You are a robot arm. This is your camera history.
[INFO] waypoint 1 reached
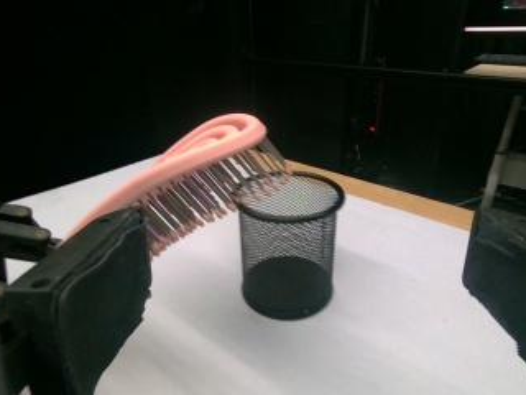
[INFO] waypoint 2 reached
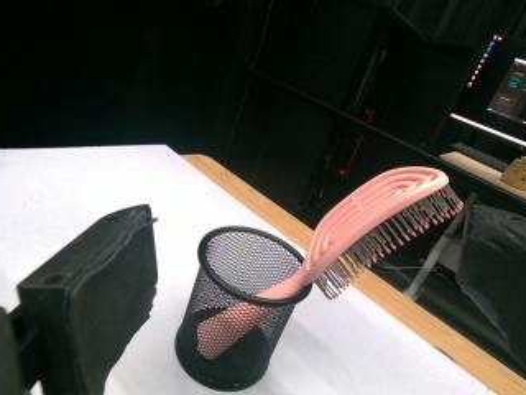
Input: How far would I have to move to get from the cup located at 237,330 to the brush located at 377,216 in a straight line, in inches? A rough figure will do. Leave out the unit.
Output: 5
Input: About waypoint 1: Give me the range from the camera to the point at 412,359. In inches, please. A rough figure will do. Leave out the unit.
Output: 10
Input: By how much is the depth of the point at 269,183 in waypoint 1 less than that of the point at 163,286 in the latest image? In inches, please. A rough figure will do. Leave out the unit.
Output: 8
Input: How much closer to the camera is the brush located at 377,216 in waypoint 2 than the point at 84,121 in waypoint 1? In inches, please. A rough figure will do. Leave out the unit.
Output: 38
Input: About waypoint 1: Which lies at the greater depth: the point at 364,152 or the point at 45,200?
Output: point at 364,152
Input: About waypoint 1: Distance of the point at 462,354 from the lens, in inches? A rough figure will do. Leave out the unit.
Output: 10
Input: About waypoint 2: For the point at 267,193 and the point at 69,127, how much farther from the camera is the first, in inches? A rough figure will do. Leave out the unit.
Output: 24
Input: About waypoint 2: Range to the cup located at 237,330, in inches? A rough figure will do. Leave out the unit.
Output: 10
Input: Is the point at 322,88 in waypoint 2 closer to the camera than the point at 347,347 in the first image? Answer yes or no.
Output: no
